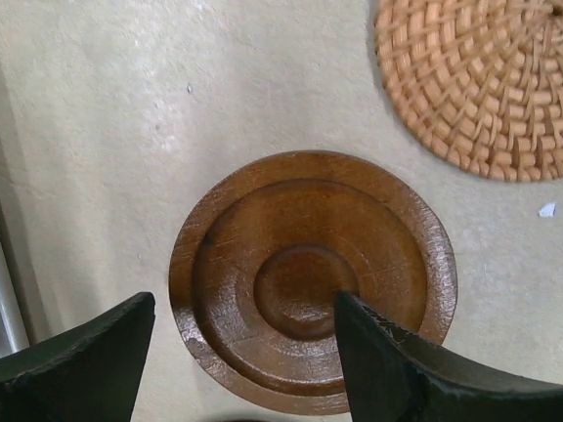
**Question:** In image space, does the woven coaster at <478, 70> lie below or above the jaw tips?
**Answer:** The woven coaster at <478, 70> appears above the jaw tips in the picture.

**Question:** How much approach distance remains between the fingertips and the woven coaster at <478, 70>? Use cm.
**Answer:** 4.3 centimeters or so.

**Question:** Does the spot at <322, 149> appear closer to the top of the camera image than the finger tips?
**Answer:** Yes.

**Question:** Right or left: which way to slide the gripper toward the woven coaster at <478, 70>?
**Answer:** Looks like right.

